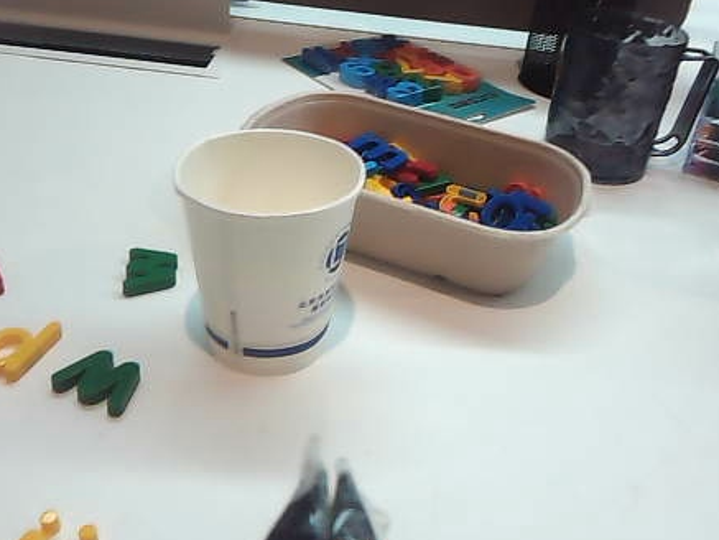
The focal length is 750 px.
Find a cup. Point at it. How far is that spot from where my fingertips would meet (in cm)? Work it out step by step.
Where the fingertips would meet: at (327, 485), depth ≈ 9.6 cm
Cup: at (269, 195), depth ≈ 33.2 cm
Ahead = object depth − fingertip depth = 33.2 − 9.6 = 23.6 cm
Right of the fingertips ≈ -4.8 cm
Down from the fingertips ≈ -3.7 cm
Straight-line distance = √(ahead² + right² + down²) = √(23.6² + (-4.8)² + (-3.7)²) = 24.4 cm
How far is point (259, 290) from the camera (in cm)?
28.7
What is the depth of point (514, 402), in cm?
31.7
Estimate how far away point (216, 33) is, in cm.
67.3
